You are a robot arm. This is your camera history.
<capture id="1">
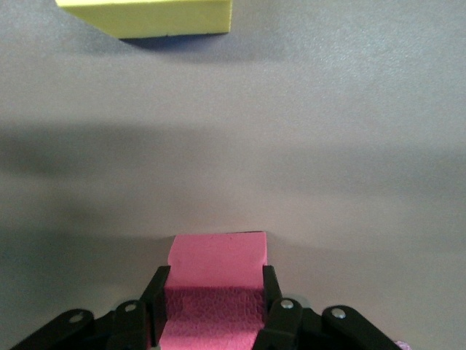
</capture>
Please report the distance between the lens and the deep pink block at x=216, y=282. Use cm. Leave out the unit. 13.8
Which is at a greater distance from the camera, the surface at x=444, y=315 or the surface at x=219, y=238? surface at x=444, y=315
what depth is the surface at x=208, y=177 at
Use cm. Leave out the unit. 18.1
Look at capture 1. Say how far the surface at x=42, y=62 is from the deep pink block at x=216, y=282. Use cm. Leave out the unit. 15.7
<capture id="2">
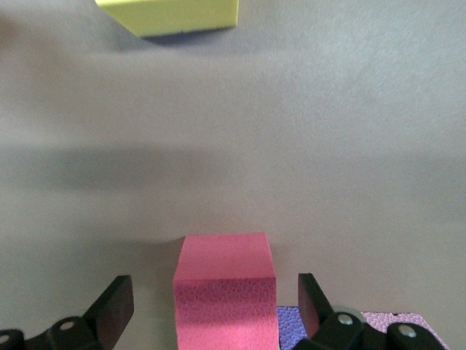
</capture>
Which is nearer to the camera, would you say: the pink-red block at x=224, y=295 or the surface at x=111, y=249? pink-red block at x=224, y=295
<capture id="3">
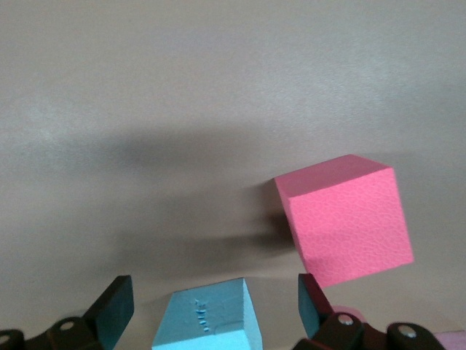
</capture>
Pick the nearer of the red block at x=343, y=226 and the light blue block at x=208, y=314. red block
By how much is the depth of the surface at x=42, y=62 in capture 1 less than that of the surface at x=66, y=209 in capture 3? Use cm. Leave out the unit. 6.1
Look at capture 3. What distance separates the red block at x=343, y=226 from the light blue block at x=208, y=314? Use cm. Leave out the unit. 11.1
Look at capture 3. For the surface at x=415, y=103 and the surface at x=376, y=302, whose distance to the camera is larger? surface at x=376, y=302
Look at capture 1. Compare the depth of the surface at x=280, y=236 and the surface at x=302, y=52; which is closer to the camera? surface at x=302, y=52
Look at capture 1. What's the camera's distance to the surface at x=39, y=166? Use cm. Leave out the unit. 17.8
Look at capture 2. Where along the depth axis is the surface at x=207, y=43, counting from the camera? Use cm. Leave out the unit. 18.1
